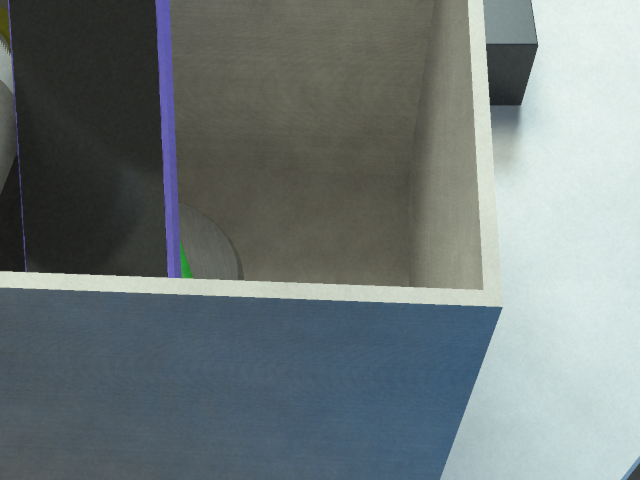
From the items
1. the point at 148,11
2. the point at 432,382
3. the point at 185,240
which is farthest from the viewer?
the point at 185,240

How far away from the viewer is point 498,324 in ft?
1.664

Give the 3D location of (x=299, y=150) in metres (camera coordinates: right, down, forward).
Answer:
(-0.011, -0.048, 0.536)

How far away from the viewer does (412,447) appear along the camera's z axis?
36.0 centimetres

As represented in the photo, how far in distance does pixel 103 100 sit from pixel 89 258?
0.061 meters

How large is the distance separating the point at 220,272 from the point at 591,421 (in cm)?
19.3

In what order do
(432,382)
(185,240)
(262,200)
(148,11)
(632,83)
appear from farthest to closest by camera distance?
1. (632,83)
2. (262,200)
3. (185,240)
4. (148,11)
5. (432,382)

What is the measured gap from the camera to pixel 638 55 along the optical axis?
60.3 centimetres

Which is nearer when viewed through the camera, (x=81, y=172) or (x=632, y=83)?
(x=81, y=172)

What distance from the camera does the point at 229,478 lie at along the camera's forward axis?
39.9 centimetres

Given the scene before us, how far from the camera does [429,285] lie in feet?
1.347

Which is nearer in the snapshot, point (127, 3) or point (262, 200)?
point (127, 3)

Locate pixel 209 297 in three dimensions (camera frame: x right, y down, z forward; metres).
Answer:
(-0.030, 0.015, 0.266)

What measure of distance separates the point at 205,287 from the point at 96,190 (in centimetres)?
12.9

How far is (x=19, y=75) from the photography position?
385 mm

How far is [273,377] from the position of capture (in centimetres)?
31.1

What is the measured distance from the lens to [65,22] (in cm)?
37.4

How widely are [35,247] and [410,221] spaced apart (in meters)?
0.205

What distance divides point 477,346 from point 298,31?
22.0cm

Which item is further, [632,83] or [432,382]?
[632,83]

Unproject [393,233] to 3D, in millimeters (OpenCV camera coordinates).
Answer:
(39, -3, 531)

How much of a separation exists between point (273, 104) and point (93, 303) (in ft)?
0.819

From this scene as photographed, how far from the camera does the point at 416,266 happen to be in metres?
0.475
